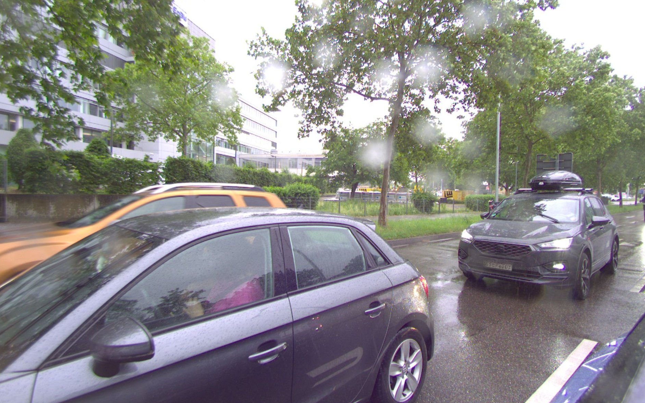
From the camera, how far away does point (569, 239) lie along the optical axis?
5096 millimetres

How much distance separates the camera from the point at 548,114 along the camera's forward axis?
2205 cm

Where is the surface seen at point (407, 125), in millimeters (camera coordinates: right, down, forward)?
(3827, -3278, 15250)

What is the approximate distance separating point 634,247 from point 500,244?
28.3 feet

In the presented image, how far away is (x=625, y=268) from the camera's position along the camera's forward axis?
24.9 ft

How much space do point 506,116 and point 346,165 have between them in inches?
591

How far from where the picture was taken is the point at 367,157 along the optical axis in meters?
34.1

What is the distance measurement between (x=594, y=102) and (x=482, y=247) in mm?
19507

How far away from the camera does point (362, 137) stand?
117 feet

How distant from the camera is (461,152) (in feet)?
92.1

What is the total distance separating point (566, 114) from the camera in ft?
73.1

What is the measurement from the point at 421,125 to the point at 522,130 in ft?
30.1

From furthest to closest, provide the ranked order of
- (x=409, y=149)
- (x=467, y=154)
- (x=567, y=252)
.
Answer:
(x=467, y=154) → (x=409, y=149) → (x=567, y=252)

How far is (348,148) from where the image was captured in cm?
3436

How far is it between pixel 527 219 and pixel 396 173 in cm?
2801

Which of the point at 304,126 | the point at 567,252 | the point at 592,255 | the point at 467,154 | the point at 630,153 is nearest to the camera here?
the point at 567,252

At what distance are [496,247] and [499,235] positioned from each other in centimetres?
22

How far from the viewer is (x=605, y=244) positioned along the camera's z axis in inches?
235

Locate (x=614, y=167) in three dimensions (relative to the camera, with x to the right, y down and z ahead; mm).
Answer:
(34542, -3945, 40583)

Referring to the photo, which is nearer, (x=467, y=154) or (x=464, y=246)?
(x=464, y=246)

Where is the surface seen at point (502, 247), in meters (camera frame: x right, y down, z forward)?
(2.83, 0.69, 5.38)

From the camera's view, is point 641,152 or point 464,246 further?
point 641,152

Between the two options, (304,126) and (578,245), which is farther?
(304,126)
